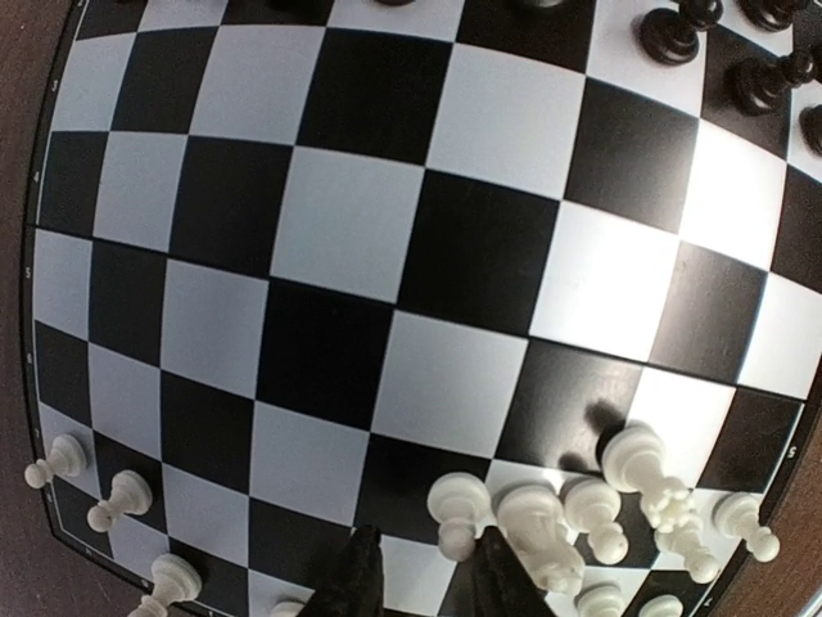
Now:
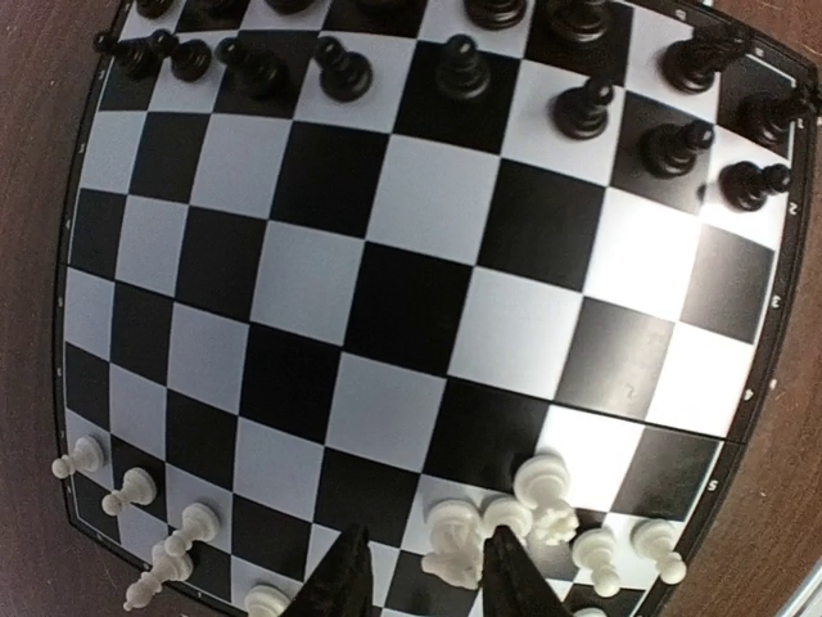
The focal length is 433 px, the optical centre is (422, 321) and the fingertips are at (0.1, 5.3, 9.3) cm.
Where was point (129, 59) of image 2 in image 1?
out of view
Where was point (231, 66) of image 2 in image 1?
out of view
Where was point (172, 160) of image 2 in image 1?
[168, 84]
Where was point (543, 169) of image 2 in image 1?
[633, 93]
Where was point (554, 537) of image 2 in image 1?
[668, 523]
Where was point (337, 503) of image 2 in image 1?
[383, 501]
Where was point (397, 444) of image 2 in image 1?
[464, 424]
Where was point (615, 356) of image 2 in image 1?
[710, 311]
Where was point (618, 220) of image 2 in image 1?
[710, 157]
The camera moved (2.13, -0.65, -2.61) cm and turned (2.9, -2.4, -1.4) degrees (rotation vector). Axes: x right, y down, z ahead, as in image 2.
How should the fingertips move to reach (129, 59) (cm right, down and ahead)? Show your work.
Same point in image 1: out of view, so can't triangulate
Estimated depth ≈ 11.5 cm
Right of the camera ≈ -10.9 cm
Down from the camera ≈ -9.7 cm
Offset = (right, down, depth) - fingertips = (-10.9, -9.7, 11.5) - (0.1, 5.3, 9.3) = (-11.0, -15.0, 2.2) cm
Is that point where the fingertips would close? no
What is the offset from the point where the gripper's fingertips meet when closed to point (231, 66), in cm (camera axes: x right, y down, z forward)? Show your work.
Same point in image 1: out of view, so can't triangulate
Estimated depth ≈ 10.2 cm
Right of the camera ≈ -5.5 cm
Down from the camera ≈ -7.4 cm
Offset = (right, down, depth) - fingertips = (-5.5, -7.4, 10.2) - (0.1, 5.3, 9.3) = (-5.6, -12.7, 0.9) cm
Is that point where the fingertips would close? no
